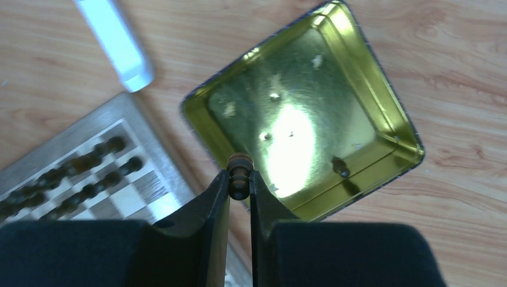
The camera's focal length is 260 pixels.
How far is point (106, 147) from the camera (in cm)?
26.2
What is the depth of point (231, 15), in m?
0.264
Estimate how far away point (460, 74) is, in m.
0.267
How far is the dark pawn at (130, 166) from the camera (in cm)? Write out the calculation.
True size ≈ 2.7 cm
Edges: (119, 174), (141, 160)
Size in the image = √((141 - 119)² + (174 - 160)²) = 26 px
Depth = focal length × true size / size in the image = 260 × 2.7 / 26 = 27.0 cm
